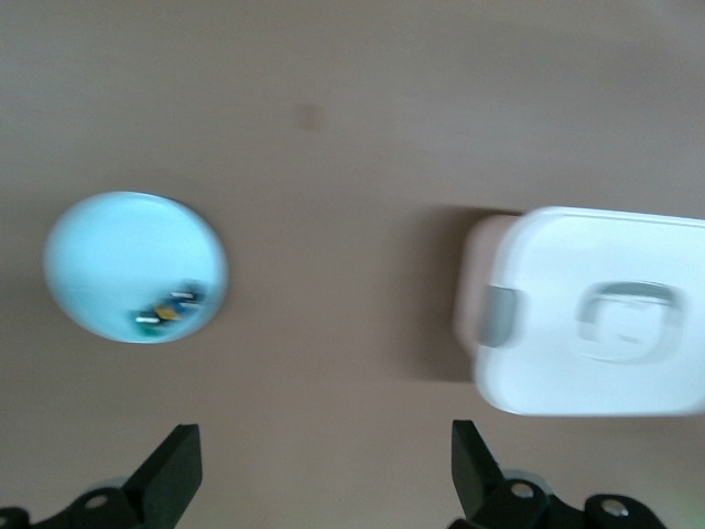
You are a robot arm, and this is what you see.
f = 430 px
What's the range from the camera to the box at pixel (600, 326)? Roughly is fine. 18 in.
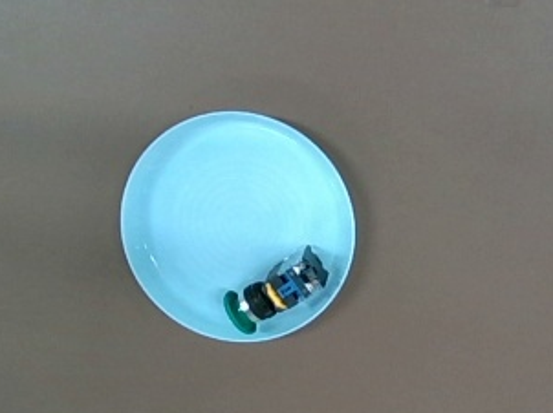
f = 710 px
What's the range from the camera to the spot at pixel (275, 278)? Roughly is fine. 21 in.
